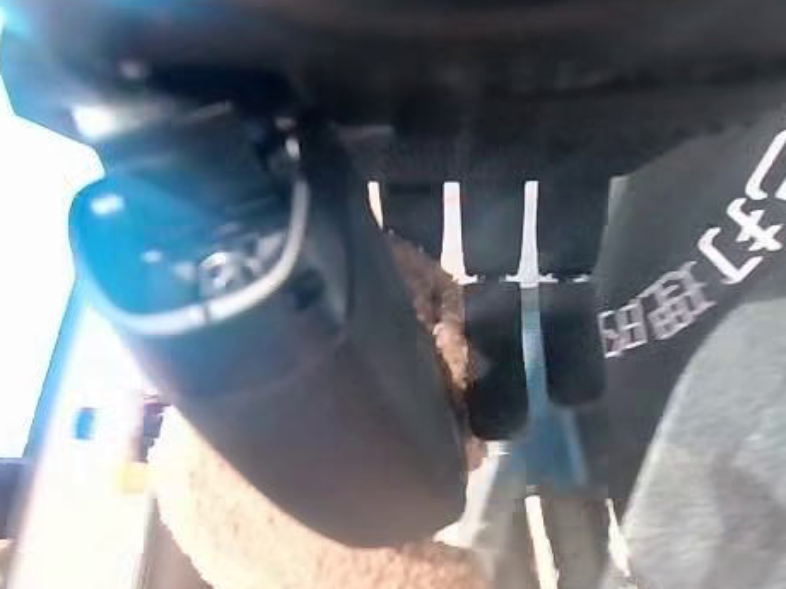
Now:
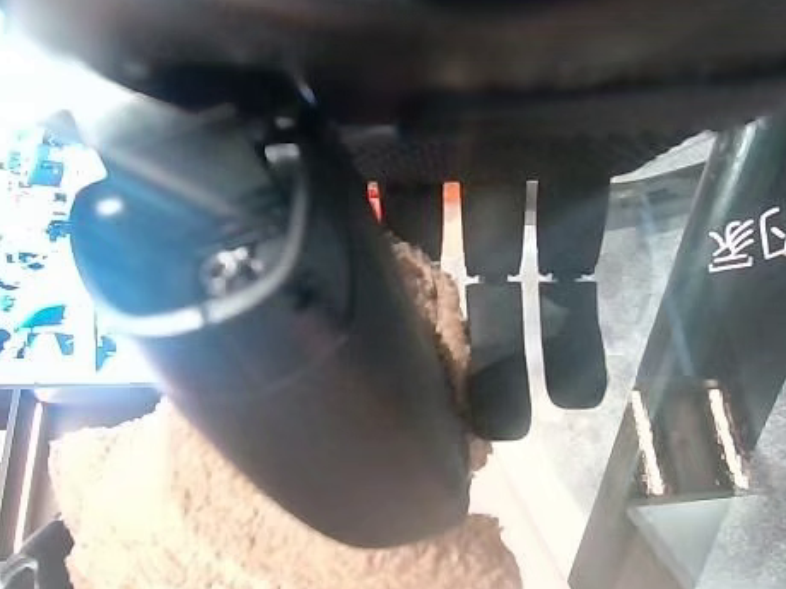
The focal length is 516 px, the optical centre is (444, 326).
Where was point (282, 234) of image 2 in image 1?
moved
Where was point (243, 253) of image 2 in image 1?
moved
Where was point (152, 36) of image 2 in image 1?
on the gripper
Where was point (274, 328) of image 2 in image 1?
on the gripper
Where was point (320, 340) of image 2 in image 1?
on the gripper
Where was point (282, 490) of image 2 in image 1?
on the gripper
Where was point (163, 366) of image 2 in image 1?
on the gripper
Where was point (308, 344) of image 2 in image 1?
on the gripper
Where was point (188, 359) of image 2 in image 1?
on the gripper
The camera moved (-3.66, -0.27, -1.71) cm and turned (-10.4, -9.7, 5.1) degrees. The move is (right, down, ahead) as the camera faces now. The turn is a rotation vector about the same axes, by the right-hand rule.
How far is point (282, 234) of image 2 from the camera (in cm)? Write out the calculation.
Same point in image 1: it moved, so can't triangulate
Estimated depth: about 5.6 cm
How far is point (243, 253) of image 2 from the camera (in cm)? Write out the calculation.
Same point in image 1: it moved, so can't triangulate
Estimated depth: about 5.7 cm
